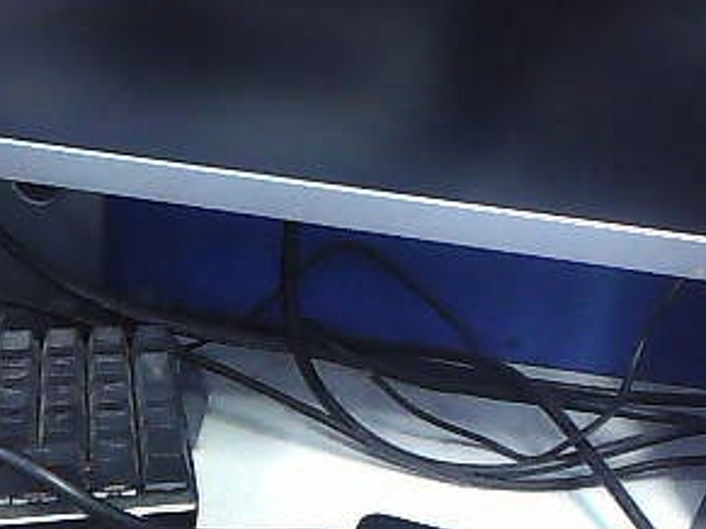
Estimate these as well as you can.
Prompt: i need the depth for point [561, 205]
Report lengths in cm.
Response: 41.2cm

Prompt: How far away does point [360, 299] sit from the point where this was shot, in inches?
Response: 23.2in

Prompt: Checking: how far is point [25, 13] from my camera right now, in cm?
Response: 40.3cm

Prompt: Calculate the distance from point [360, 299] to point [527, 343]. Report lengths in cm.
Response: 9.2cm

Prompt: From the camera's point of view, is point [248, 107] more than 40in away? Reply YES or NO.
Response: NO

